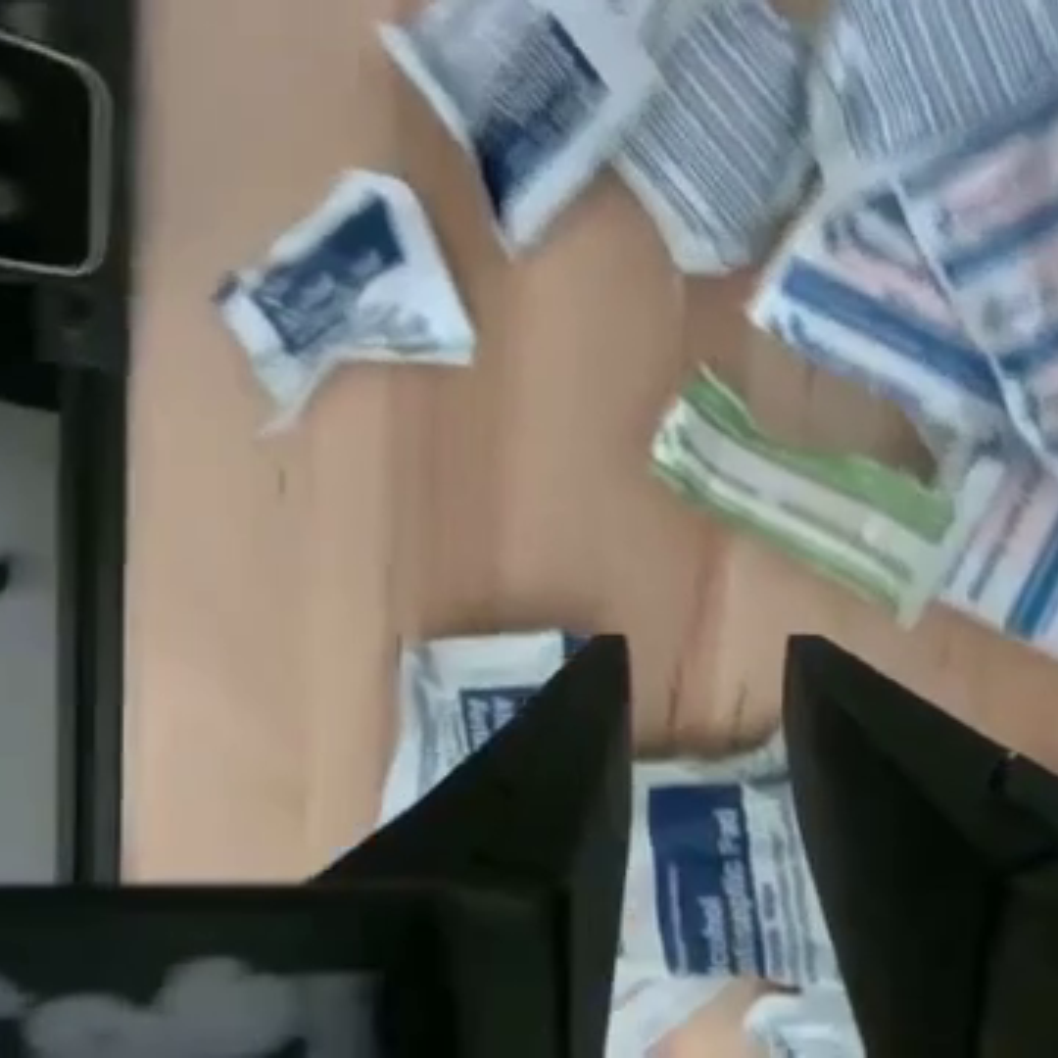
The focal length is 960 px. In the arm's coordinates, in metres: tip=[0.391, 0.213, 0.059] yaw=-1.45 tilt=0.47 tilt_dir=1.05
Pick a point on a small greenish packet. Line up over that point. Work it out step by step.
Small greenish packet: pixel (865, 524)
Where the gripper would land: (834, 602)
Gap right in the picture ≈ 0.006 m
Gap up in the picture ≈ 0.014 m
Picture right, in the arm's axes = (cos(yaw), sin(yaw)) = (cos(-1.45), sin(-1.45)) = (0.121, -0.993)
Picture up, in the arm's axes = (-sin(yaw), cos(yaw)) = (0.993, 0.121)
Move = gap right × picture right + gap up × picture up = 0.006 × (0.121, -0.993) + 0.014 × (0.993, 0.121) = (0.015, -0.004) m
Target = tip + move = (0.391, 0.213) + (0.015, -0.004) = (0.406, 0.209) m
Distance to move = √(0.015² + (-0.004)²) = 0.016 m
Already lined up (within 0.02 m)? 0.016 < 0.02, so yes
